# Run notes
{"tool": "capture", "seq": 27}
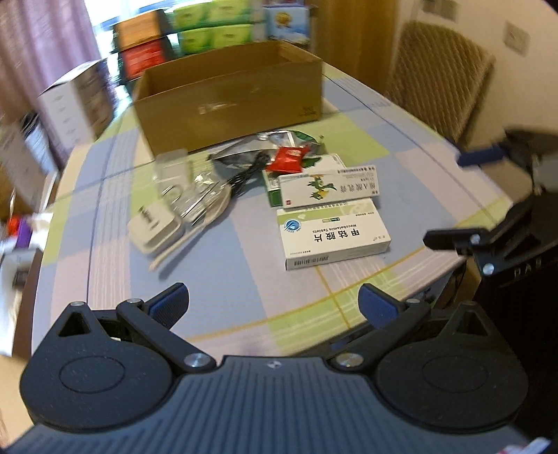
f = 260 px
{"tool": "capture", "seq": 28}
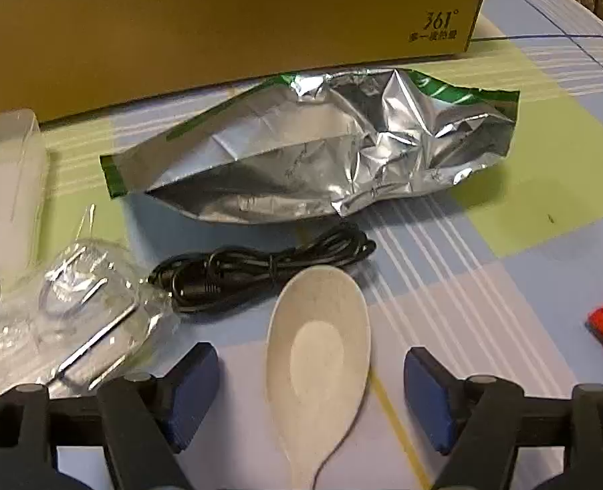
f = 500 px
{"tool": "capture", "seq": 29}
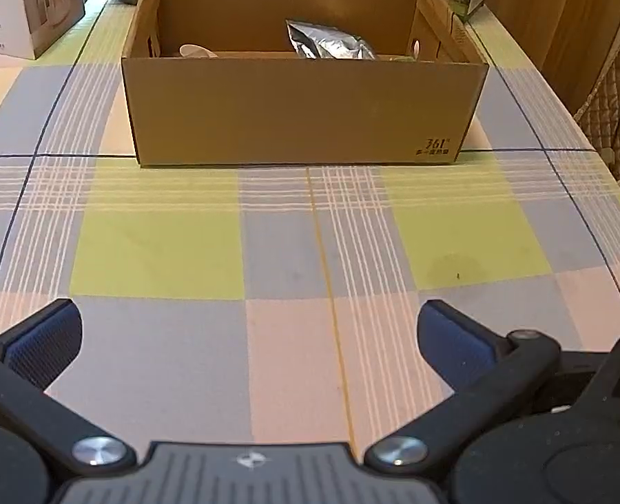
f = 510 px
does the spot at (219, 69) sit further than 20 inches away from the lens nope
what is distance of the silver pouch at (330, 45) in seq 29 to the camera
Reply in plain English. 20.9 inches.
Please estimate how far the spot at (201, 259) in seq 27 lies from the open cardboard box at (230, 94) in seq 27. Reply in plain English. About 10.5 inches, straight-line.
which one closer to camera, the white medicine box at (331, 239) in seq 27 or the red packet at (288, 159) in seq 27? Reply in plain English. the white medicine box
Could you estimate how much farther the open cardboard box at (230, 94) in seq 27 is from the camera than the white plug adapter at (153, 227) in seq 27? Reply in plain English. Roughly 2.9 inches farther from the camera.
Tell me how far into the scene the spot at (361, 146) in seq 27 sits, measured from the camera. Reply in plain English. Somewhere near 17.1 inches.
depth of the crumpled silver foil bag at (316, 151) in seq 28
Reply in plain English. About 7.5 inches.
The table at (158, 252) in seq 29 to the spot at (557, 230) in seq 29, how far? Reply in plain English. Just about 15.6 inches.
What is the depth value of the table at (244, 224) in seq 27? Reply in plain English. Around 13.3 inches.
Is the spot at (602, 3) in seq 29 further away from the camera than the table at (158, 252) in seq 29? yep
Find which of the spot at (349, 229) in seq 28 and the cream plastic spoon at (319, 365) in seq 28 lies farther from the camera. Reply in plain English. My answer is the spot at (349, 229) in seq 28.
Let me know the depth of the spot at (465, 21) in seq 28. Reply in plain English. It's about 11.0 inches away.
